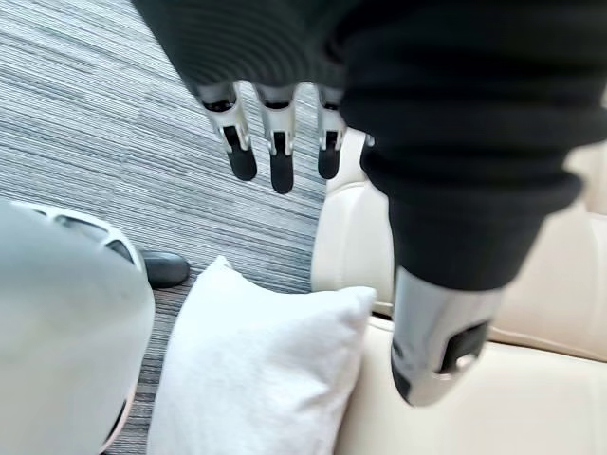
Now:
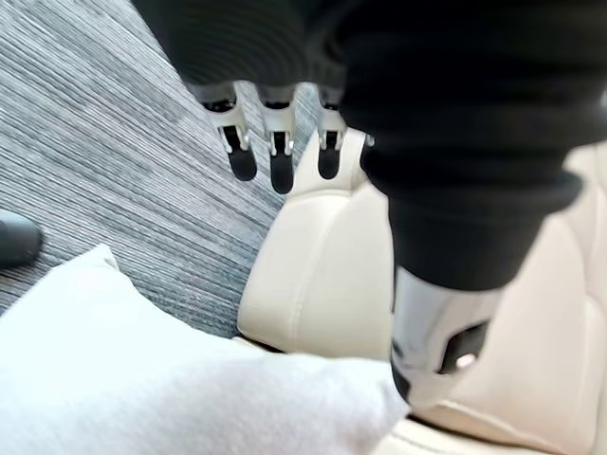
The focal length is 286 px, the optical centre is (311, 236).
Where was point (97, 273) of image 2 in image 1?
[221, 273]
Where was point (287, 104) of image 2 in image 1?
on the gripper
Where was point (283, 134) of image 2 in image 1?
on the gripper
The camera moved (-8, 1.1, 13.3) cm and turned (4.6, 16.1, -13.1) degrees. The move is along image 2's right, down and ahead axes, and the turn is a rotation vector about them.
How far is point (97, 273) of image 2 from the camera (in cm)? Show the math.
Match in image 1: (221, 273)
Lens distortion: small
With the camera's turn undone = (221, 273) rotated by (-4.6, -16.1, 13.1) degrees = (110, 269)
Shift in x = 110 - 97 = 13 px
Pixels from centre = 110 - 311 = -201 px
Depth = (focal length · move right - pixels from centre · move ahead) / shift = (286 · (-8) - (-201) · 13.3) / 13 = (-2288 - (-2673.3)) / 13 = 385.3 / 13 = 29.6 cm
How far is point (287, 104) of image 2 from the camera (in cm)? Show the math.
Match in image 1: it moves with the camera, so can't triangulate
Estimated depth ≈ 13.2 cm
